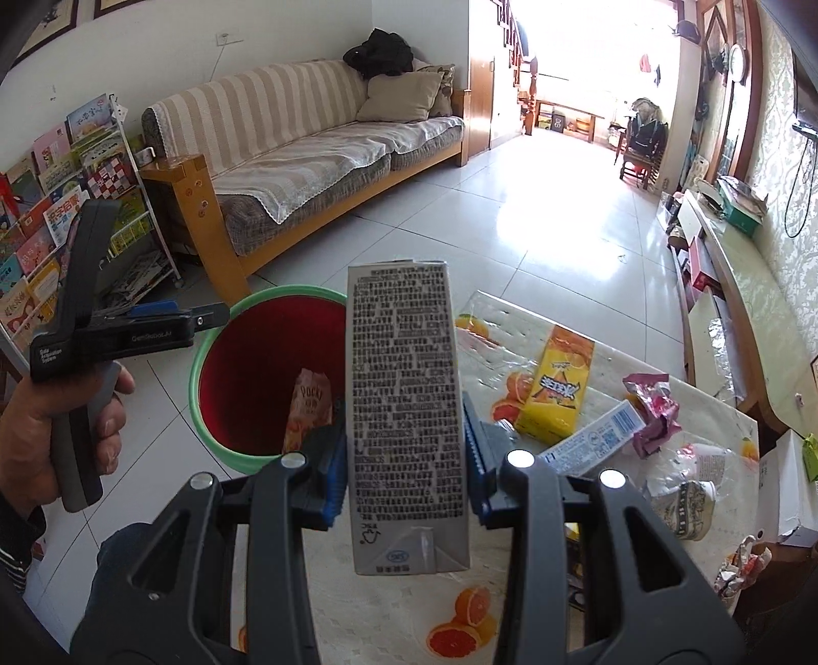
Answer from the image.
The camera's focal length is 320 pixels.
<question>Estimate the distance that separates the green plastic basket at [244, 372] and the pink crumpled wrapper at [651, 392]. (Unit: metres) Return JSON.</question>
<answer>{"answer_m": 0.536}</answer>
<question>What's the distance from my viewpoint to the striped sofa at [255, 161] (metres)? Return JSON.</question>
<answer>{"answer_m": 1.197}</answer>
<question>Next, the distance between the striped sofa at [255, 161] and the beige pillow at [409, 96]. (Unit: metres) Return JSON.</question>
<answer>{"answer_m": 1.024}</answer>
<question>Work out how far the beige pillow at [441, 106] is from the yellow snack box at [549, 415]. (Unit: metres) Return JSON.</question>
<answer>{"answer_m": 2.061}</answer>
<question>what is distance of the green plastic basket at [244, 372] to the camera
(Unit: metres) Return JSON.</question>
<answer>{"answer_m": 0.398}</answer>
